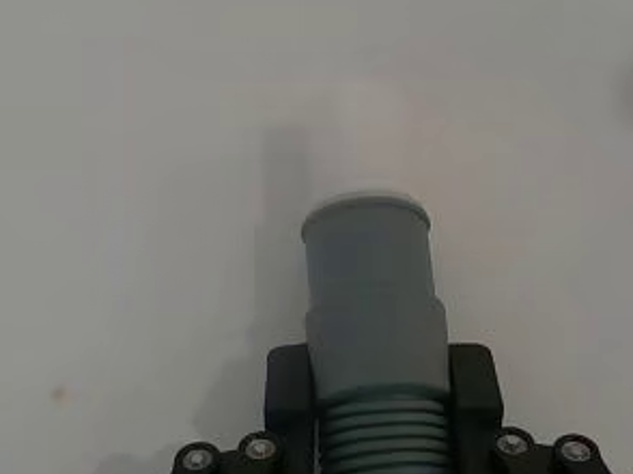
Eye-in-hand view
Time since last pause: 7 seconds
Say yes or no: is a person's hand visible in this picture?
No
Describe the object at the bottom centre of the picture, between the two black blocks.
It is a grey cylindrical piece with a ribbed lower part, like a hose end or suction nozzle.
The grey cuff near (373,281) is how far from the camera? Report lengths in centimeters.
It's 15.9 centimeters away.
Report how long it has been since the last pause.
7 seconds
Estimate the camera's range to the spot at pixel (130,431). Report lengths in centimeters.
The depth is 18.1 centimeters.
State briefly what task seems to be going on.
Using a tube-like tool on a pale surface
